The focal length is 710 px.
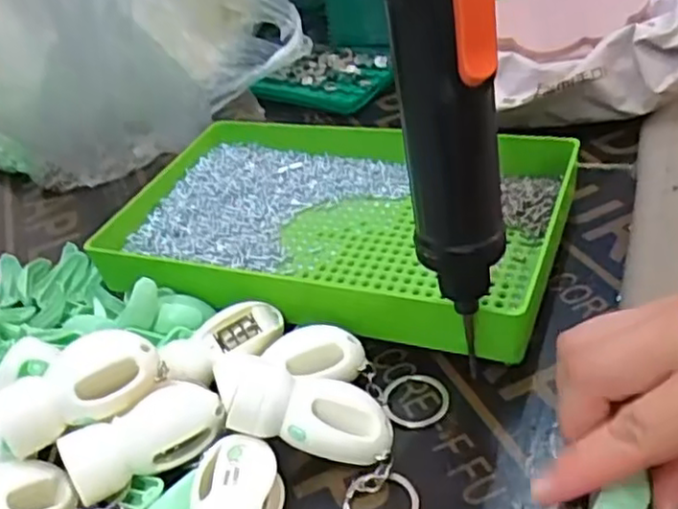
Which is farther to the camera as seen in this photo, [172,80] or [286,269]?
[172,80]

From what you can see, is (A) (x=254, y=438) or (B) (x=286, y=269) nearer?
(A) (x=254, y=438)

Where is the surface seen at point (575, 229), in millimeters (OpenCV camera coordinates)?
(131, -14, 394)

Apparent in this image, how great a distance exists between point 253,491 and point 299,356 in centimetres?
6.6

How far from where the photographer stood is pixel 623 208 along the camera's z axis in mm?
402

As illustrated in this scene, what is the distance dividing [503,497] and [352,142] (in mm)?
248

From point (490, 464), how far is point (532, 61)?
274mm

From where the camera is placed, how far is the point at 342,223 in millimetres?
413

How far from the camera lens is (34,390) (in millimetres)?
291

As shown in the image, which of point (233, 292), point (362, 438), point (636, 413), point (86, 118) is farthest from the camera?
point (86, 118)

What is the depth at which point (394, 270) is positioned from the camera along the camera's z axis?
37.2 centimetres

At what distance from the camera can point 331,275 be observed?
381 millimetres

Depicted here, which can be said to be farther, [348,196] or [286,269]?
[348,196]

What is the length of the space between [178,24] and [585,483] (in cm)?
46.9

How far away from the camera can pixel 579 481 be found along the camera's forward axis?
23.9 cm

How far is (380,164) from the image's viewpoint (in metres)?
0.439

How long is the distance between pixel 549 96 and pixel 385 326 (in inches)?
7.91

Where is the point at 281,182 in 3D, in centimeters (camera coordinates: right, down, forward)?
(-3.6, -4.5, 44.4)

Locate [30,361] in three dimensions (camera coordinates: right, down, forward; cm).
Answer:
(-13.3, 4.6, 30.7)

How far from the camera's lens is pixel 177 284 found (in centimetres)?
37.3

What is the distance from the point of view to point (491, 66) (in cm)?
21.7

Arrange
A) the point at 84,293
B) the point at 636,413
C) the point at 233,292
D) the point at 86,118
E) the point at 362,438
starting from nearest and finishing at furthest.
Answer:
the point at 636,413 → the point at 362,438 → the point at 233,292 → the point at 84,293 → the point at 86,118

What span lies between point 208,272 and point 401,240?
0.343 ft
